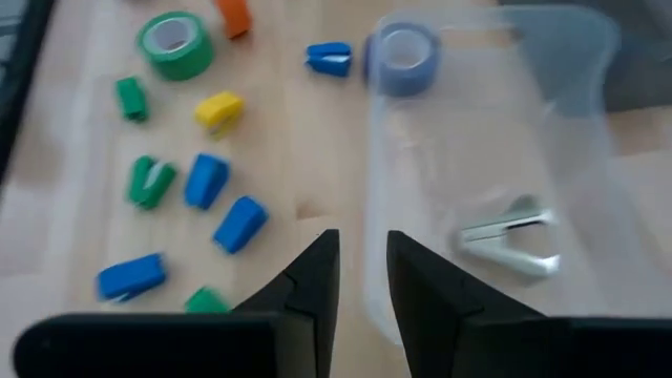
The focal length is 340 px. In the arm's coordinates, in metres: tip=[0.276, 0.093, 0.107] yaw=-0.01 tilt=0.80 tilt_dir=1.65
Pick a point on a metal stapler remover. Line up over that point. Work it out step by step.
Metal stapler remover: pixel (484, 243)
Where the gripper would land: (369, 298)
Error right in the picture: about 0.075 m
Error up in the picture: about 0.032 m
Picture right, in the arm's axes = (cos(yaw), sin(yaw)) = (cos(-0.01), sin(-0.01)) = (1.000, -0.010)
Picture up, in the arm's axes = (-sin(yaw), cos(yaw)) = (0.010, 1.000)
Move = error right * picture right + error up * picture up = 0.075 * (1.000, -0.010) + 0.032 * (0.010, 1.000) = (0.075, 0.031) m
Goal = tip + move = (0.276, 0.093) + (0.075, 0.031) = (0.351, 0.124) m
Distance to move = sqrt(0.075^2 + 0.031^2) = 0.081 m
Lined up already (within 0.02 m)? 0.081 >= 0.02, so no
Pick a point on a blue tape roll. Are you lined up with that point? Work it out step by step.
Blue tape roll: pixel (406, 79)
Where the gripper would land: (369, 298)
Error right in the picture: about 0.036 m
Error up in the picture: about 0.165 m
Picture right, in the arm's axes = (cos(yaw), sin(yaw)) = (cos(-0.01), sin(-0.01)) = (1.000, -0.010)
Picture up, in the arm's axes = (-sin(yaw), cos(yaw)) = (0.010, 1.000)
Move = error right * picture right + error up * picture up = 0.036 * (1.000, -0.010) + 0.165 * (0.010, 1.000) = (0.038, 0.165) m
Goal = tip + move = (0.276, 0.093) + (0.038, 0.165) = (0.314, 0.258) m
Distance to move = sqrt(0.038^2 + 0.165^2) = 0.169 m
Lined up (within 0.02 m)? 0.169 >= 0.02, so no
